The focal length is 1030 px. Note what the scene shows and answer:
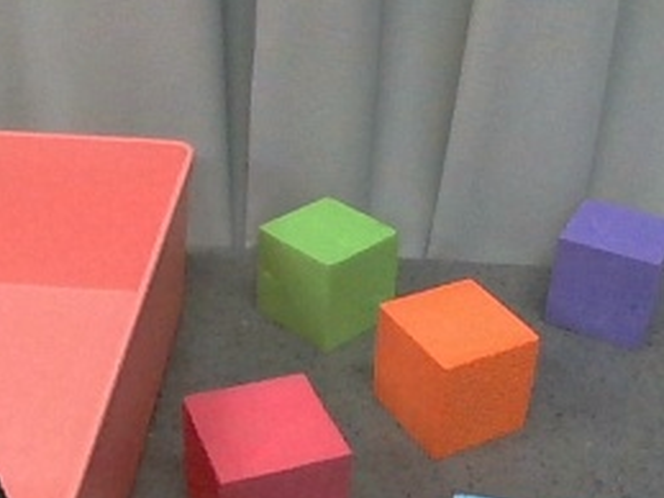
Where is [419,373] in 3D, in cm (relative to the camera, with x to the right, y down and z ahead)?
(4.5, 6.4, 52.1)

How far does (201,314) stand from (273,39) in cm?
17.3

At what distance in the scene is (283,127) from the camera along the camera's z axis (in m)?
0.661

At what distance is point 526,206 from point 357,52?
0.152 meters

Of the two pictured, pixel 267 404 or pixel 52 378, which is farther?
pixel 52 378

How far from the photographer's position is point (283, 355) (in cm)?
60.4

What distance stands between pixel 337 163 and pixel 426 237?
8.6 cm

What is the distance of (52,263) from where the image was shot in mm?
647

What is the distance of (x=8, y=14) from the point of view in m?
0.639

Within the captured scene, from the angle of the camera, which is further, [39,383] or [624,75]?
[624,75]

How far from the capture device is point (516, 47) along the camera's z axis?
62.9 centimetres

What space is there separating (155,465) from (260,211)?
0.226 meters

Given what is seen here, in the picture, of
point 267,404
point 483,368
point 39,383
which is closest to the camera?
point 267,404

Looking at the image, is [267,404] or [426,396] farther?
[426,396]

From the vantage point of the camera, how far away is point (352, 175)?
684 millimetres

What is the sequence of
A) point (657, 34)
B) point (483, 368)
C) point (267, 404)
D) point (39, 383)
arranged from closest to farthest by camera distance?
point (267, 404)
point (483, 368)
point (39, 383)
point (657, 34)

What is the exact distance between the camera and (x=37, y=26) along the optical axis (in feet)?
2.110

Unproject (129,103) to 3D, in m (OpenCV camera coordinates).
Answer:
(-0.129, -0.092, 0.664)

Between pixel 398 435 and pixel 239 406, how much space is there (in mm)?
116

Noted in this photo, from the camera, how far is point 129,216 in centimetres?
63.0

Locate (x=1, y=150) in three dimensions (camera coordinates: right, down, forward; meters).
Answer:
(-0.195, -0.058, 0.611)

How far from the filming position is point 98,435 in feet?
1.258

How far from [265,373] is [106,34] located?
0.233 metres
